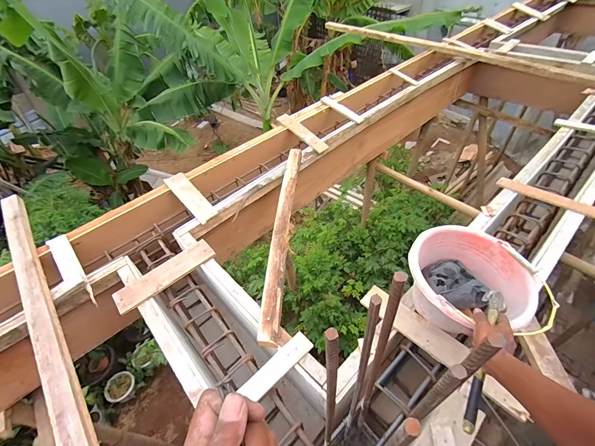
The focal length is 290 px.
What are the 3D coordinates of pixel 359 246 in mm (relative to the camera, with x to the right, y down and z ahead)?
(515, 194, 2414)

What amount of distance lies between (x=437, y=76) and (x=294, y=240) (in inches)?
64.15

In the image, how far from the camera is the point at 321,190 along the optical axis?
1.688 meters

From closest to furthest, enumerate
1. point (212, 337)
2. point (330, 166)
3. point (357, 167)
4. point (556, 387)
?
point (556, 387) → point (212, 337) → point (330, 166) → point (357, 167)

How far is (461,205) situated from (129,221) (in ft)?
5.838

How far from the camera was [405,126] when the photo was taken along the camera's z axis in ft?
6.305

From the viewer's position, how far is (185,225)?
1.138 meters

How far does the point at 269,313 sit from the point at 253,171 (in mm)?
849

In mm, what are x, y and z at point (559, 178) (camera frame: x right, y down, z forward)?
(1314, -224, 1446)

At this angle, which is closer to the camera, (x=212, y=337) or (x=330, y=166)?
(x=212, y=337)

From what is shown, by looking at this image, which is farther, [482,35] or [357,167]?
[482,35]

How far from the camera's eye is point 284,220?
108.8 centimetres

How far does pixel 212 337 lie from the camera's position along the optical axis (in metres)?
1.138

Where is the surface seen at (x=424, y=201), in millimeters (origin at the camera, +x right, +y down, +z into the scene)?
(1099, -187, 2498)

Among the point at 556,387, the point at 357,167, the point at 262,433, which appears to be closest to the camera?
the point at 262,433

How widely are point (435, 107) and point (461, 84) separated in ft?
1.038

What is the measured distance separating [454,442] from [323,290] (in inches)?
62.37

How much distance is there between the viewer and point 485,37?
217.1cm

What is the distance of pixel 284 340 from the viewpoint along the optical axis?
817 millimetres

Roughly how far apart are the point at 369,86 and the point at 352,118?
300 millimetres

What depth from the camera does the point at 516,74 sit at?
189.4 centimetres

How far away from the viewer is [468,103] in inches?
91.33

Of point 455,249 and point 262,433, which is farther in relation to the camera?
point 455,249
